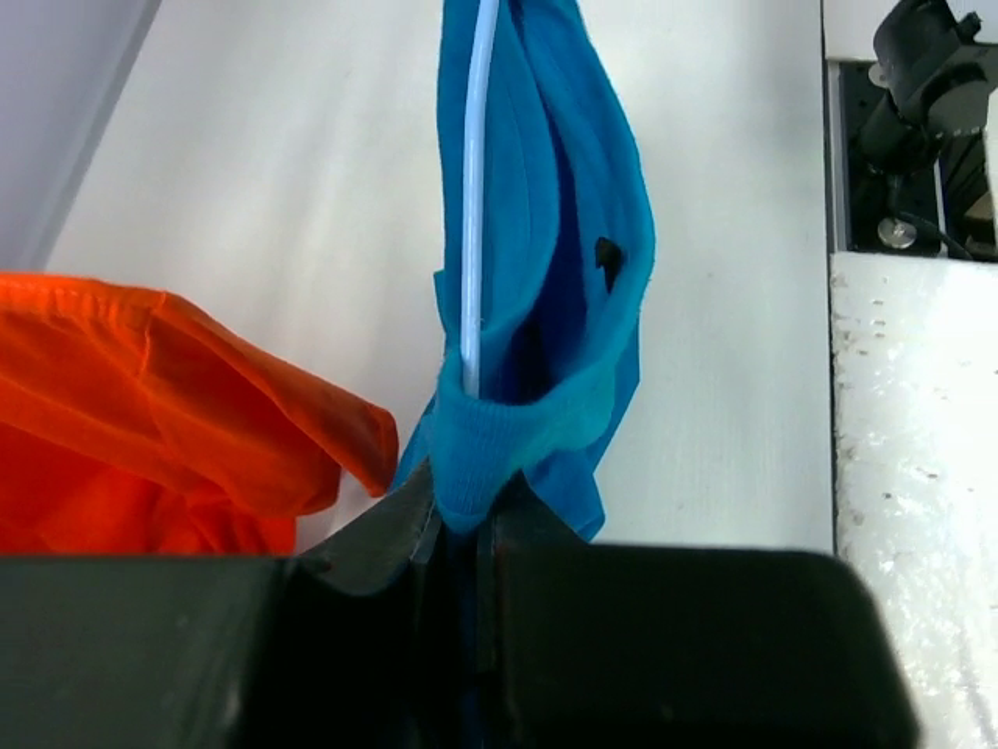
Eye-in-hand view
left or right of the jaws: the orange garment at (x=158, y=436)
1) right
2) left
2)
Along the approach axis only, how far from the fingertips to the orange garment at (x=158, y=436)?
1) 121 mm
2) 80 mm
2)
